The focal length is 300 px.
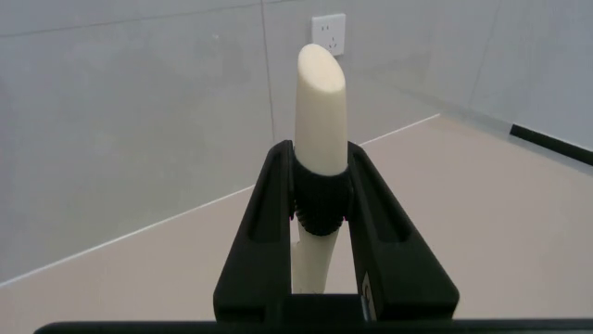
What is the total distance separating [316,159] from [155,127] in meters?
0.381

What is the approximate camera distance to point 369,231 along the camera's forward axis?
0.077 m

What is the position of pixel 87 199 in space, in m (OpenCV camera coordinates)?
(-0.285, 0.039, 0.410)

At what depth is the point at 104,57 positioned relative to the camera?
13.48 inches

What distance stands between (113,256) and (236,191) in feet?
0.691

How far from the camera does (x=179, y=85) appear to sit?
1.312 ft

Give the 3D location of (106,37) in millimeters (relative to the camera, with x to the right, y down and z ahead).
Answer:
(-213, -148, 335)

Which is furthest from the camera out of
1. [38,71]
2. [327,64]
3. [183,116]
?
[183,116]

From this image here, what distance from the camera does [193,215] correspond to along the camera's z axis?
1.647ft

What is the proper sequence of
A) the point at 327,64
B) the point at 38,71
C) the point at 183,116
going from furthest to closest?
the point at 183,116 > the point at 38,71 > the point at 327,64

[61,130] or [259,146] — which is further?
[259,146]

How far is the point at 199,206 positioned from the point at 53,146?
0.220m

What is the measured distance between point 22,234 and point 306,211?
468mm

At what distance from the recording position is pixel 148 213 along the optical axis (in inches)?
18.51

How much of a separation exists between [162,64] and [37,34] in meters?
0.120

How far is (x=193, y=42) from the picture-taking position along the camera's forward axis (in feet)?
1.266

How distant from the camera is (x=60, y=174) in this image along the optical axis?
37.7cm

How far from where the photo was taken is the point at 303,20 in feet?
1.517

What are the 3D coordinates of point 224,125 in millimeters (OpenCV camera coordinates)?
(-110, -69, 465)

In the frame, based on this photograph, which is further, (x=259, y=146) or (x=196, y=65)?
(x=259, y=146)

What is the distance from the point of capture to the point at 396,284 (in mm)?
64

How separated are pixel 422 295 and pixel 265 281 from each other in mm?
33
